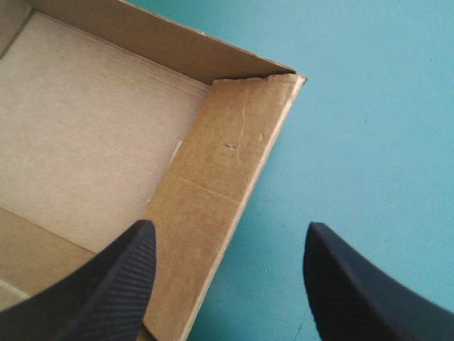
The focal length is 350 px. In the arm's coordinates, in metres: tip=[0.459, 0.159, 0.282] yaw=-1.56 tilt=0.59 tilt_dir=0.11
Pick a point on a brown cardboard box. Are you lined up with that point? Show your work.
Brown cardboard box: pixel (136, 116)
Spot straight below the gripper: (240, 240)
Offset right in the image ~ -0.097 m
Offset up in the image ~ 0.109 m
Image right, in the arm's axes = (cos(yaw), sin(yaw)) = (cos(-1.56), sin(-1.56)) = (0.011, -1.000)
Image up, in the arm's axes = (-sin(yaw), cos(yaw)) = (1.000, 0.011)
Move = offset right * image right + offset up * image up = -0.097 * (0.011, -1.000) + 0.109 * (1.000, 0.011) = (0.108, 0.098) m
Goal = tip + move = (0.459, 0.159) + (0.108, 0.098) = (0.567, 0.257) m
Distance to move = sqrt(0.108**2 + 0.098**2) = 0.146 m
Lined up (within 0.02 m)? 0.146 >= 0.02, so no
